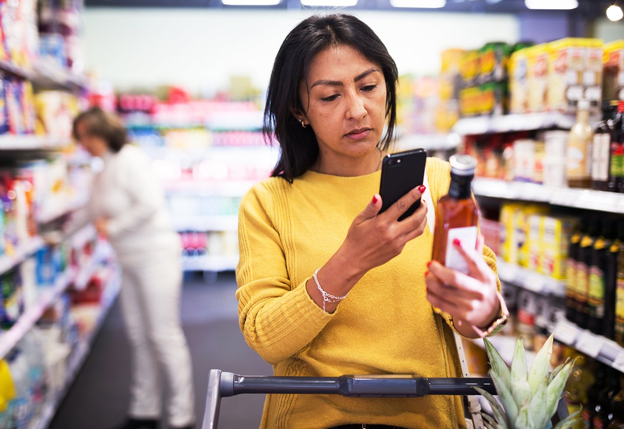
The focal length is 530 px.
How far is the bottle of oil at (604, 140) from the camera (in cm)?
194.7
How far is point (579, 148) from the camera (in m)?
2.174
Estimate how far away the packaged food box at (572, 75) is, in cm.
227.0
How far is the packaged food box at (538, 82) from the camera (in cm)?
250.2
